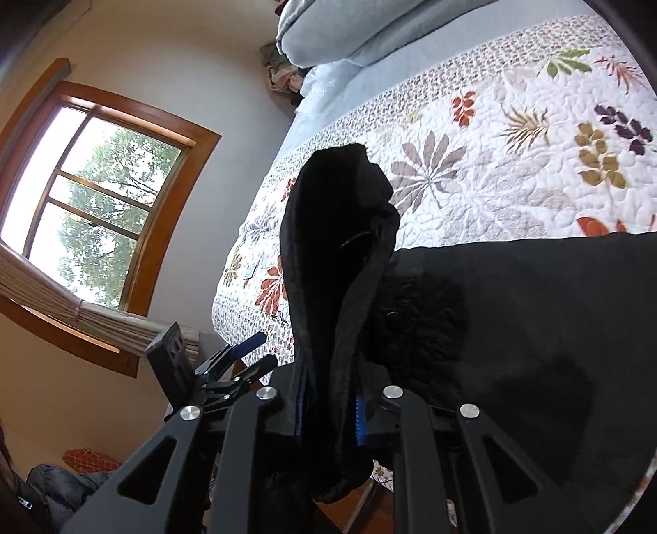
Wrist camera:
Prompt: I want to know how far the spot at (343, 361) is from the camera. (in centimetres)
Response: Around 9.3 cm.

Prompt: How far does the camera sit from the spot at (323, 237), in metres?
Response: Maybe 0.114 m.

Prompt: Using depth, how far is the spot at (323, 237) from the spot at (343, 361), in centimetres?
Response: Looks like 5.5 cm.

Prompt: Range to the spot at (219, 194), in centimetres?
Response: Looks like 148.2 cm.

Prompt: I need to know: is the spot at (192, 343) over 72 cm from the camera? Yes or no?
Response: Yes.

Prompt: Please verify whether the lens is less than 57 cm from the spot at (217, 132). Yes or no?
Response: No.

